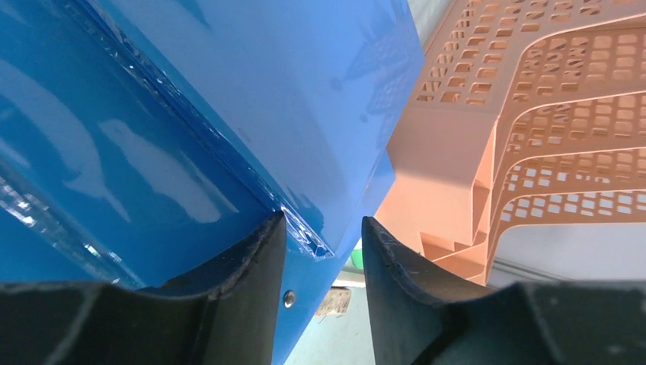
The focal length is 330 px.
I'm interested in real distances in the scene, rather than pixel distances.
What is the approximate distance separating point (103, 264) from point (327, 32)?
126 mm

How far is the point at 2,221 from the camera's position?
3.12 inches

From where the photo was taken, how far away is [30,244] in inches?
3.29

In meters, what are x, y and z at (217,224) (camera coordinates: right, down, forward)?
(-0.040, 0.015, 0.122)

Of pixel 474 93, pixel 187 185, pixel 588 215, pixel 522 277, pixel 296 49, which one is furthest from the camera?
pixel 522 277

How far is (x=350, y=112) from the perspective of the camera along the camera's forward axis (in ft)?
0.549

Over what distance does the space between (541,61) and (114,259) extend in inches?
17.70

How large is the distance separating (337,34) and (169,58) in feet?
0.275

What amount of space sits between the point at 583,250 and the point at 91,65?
3.179 ft

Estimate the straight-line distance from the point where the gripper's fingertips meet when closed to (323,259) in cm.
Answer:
3.6

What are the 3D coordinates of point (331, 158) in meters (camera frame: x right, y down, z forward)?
(0.003, -0.012, 0.159)

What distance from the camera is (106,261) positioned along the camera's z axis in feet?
0.313

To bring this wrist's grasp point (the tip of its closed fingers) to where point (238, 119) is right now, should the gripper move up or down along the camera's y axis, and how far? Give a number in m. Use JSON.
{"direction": "up", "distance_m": 0.041}

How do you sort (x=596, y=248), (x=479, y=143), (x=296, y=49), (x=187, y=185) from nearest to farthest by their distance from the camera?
(x=187, y=185) → (x=296, y=49) → (x=479, y=143) → (x=596, y=248)

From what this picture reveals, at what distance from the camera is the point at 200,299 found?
0.052 metres

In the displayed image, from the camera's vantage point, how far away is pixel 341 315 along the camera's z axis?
29.3 centimetres

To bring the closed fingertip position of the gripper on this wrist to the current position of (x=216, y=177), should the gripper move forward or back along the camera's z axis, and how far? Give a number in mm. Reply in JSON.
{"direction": "back", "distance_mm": 30}

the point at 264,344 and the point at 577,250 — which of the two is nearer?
the point at 264,344

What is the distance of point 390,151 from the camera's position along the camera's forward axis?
253 millimetres

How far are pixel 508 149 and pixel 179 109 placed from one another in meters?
0.417

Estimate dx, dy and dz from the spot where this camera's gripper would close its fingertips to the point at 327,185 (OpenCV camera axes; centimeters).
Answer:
(0.3, -1.7, 0.9)

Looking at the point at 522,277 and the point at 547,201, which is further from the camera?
the point at 522,277

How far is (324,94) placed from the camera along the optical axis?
0.150m

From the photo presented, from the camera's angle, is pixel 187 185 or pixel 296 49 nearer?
pixel 187 185

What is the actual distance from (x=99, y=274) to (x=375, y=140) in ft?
0.470

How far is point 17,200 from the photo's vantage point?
79mm

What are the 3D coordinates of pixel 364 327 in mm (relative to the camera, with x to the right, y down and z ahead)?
(43, 155, 351)
